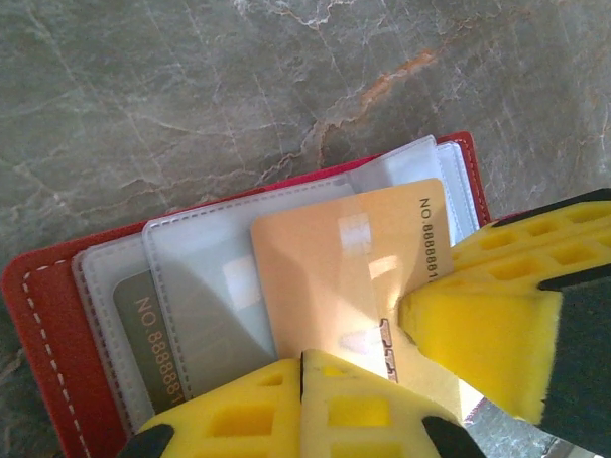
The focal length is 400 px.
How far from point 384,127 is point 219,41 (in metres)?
0.064

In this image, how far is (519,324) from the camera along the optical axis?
8.6cm

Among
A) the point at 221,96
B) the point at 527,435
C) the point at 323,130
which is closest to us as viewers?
the point at 221,96

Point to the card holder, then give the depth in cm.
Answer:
(47, 307), 7.0 cm

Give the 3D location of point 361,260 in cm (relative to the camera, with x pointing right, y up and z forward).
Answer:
(1.4, -0.8, 10.1)

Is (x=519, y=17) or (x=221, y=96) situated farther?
(x=519, y=17)

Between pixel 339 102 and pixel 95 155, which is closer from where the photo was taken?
pixel 95 155

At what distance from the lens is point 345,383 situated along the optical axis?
0.075m

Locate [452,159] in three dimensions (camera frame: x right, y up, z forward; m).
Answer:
(0.055, 0.026, 0.148)

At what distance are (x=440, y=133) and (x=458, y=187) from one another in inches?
1.02

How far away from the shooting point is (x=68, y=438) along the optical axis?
71 millimetres

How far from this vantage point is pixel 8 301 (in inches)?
2.68

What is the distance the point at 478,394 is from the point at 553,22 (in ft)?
0.782

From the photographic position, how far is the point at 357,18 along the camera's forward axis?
0.136 metres

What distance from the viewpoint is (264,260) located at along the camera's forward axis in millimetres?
91

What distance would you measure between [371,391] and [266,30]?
98mm

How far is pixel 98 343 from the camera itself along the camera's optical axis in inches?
2.86

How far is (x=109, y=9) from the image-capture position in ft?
0.285
